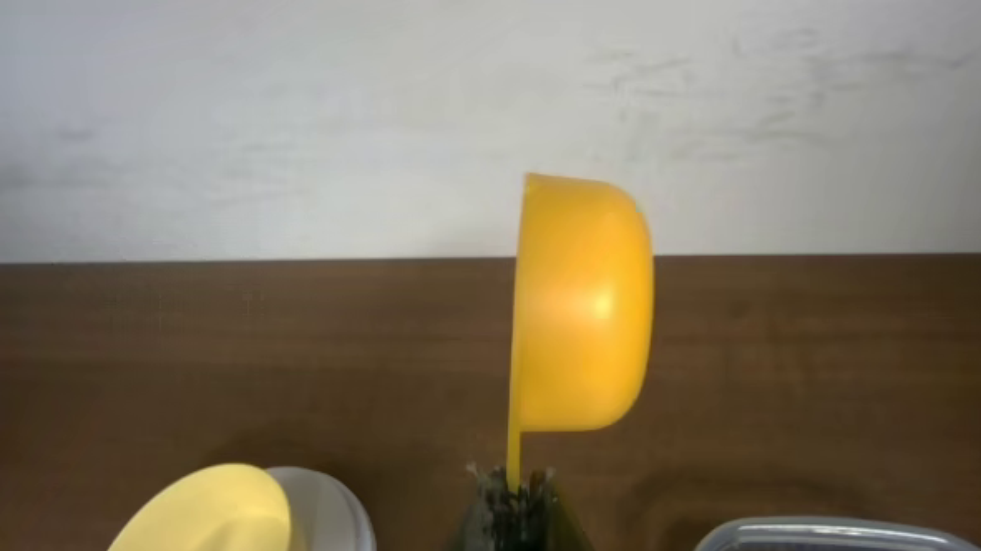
**need to line the fingers up with the yellow scoop at [583, 271], which way, left or right?**
right

**wrist cam: the yellow scoop at [583, 271] above or below the jaws' center line, how far
Answer in cm.**
up by 3.6

**How far must the jaws travel forward to reach the level of the yellow scoop at [583, 271]? Answer in cm.**
1.6

